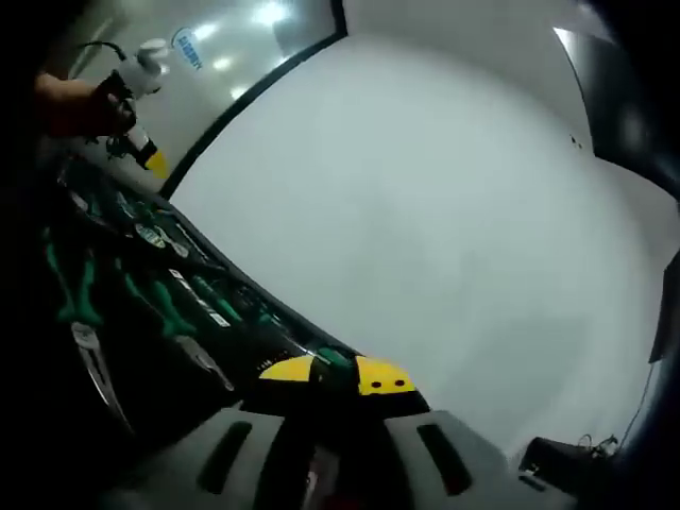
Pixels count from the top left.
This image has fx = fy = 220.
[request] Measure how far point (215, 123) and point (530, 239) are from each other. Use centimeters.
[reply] 147.6
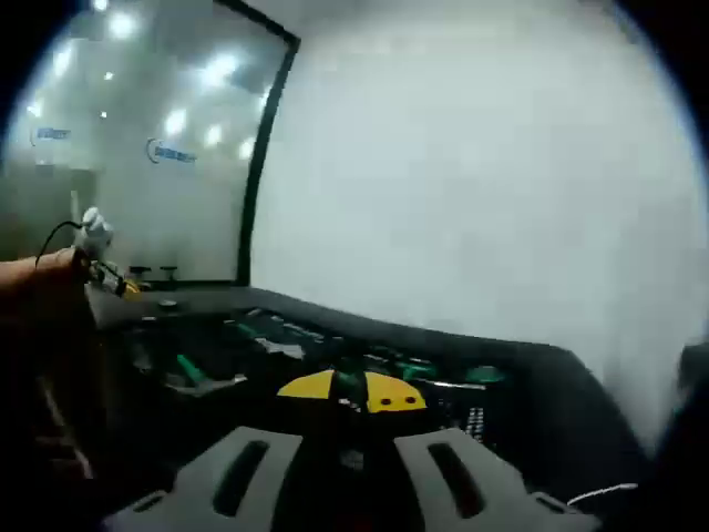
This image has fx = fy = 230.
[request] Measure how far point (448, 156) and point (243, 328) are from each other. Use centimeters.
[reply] 67.9
